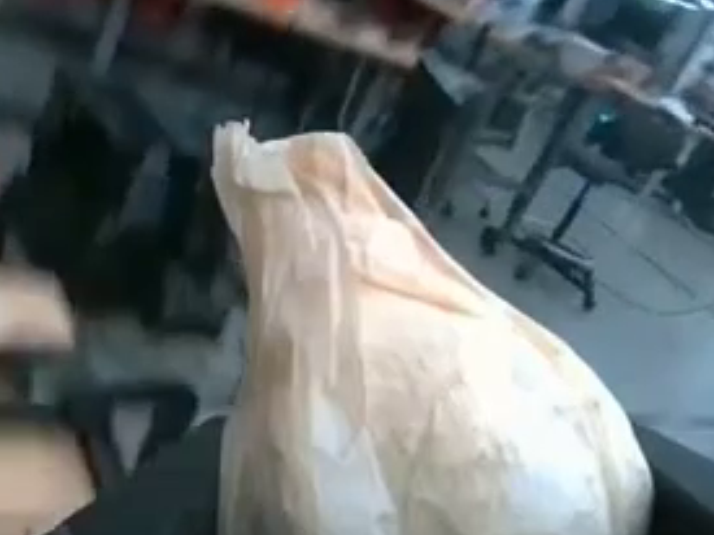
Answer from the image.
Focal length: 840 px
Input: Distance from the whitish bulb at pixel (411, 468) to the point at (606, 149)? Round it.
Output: 4.6 m.
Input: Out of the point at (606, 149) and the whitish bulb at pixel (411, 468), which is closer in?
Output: The whitish bulb at pixel (411, 468).
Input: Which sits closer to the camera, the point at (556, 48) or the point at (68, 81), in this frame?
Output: The point at (68, 81).
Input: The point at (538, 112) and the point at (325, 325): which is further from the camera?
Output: The point at (538, 112).
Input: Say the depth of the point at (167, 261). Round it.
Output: 2.2 m.
